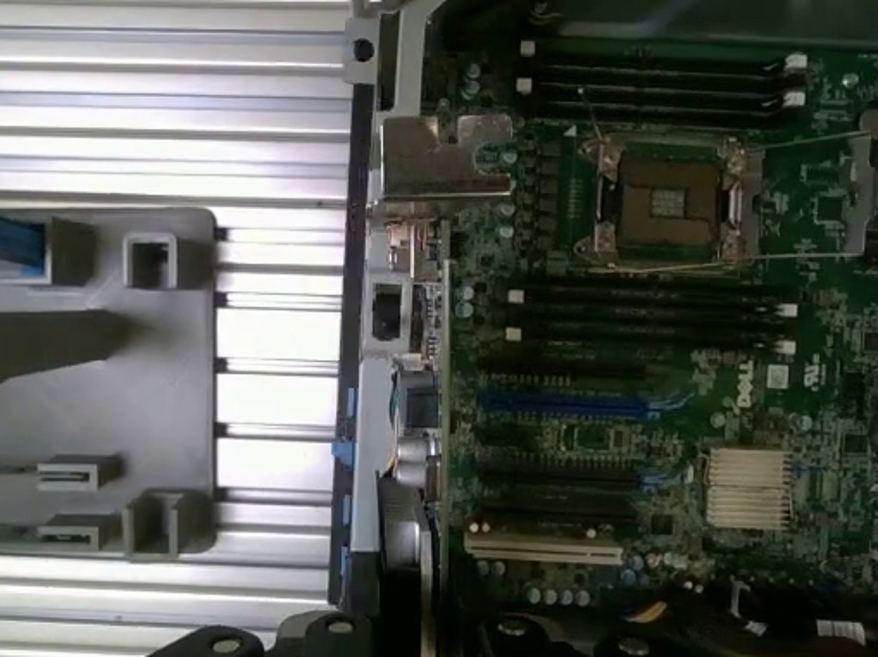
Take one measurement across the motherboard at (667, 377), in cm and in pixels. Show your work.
Actual size ≈ 30.3 cm
Edges: (667, 43), (667, 583)
Apparent size = 583 − 43 = 540 px
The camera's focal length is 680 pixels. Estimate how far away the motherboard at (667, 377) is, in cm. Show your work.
Distance from the camera = focal length × actual size / apparent size = 680 × 30.3 / 540 = 38.2 cm
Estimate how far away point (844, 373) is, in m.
0.375
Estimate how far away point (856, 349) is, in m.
0.376
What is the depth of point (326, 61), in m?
0.400
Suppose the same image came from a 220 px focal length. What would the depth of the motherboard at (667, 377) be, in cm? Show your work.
Distance from the camera = focal length × actual size / apparent size = 220 × 30.3 / 540 = 12.3 cm
